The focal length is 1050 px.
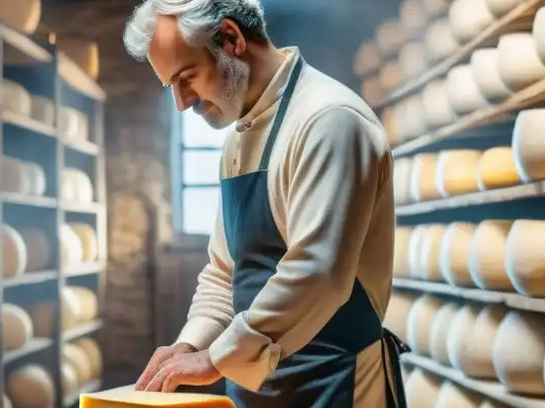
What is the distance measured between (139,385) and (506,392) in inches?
79.6

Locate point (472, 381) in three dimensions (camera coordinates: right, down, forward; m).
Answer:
(0.74, 0.66, 3.91)

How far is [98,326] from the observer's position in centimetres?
621

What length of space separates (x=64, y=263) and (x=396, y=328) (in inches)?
70.0

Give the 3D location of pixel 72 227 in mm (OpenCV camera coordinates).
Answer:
(-1127, 135, 5902)

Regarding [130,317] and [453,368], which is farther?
[130,317]

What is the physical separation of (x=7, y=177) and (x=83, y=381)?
1.71 m

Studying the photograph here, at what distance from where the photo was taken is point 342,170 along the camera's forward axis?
1.84 meters

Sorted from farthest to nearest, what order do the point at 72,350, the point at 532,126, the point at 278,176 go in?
the point at 72,350 → the point at 532,126 → the point at 278,176

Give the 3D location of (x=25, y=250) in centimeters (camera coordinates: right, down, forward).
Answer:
(-116, 22, 491)

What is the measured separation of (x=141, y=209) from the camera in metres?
6.66

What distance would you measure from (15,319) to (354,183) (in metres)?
3.11

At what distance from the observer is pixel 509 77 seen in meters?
3.54

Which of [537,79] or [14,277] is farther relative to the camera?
[14,277]

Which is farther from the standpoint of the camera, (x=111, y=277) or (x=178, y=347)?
(x=111, y=277)

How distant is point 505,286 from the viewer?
12.1 feet

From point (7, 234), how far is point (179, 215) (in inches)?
91.4

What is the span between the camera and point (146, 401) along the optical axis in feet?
5.57

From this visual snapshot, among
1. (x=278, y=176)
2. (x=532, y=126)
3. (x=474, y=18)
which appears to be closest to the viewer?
(x=278, y=176)

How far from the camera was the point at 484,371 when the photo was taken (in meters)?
3.86

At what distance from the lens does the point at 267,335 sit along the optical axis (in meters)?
1.81

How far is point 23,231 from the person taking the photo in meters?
5.04

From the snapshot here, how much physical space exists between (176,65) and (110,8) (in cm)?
482
